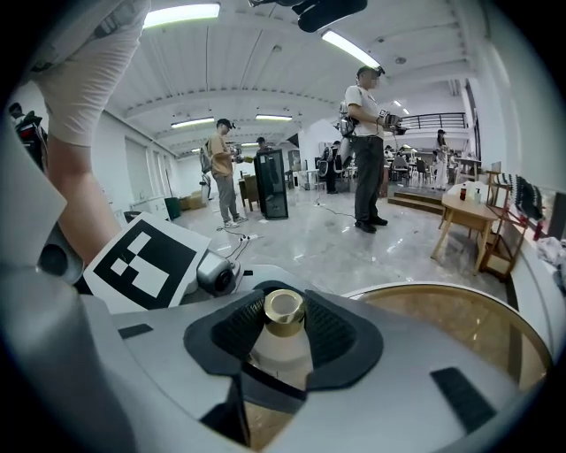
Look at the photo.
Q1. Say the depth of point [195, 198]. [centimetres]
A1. Around 474.4cm.

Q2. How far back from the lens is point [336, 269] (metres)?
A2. 0.941m, roughly.

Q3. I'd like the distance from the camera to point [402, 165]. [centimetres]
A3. It's 288.7cm away.

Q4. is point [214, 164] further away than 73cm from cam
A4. Yes

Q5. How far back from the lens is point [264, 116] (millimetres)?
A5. It's 3424mm away.

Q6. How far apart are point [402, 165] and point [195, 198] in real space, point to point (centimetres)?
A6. Best guess: 721.9cm.

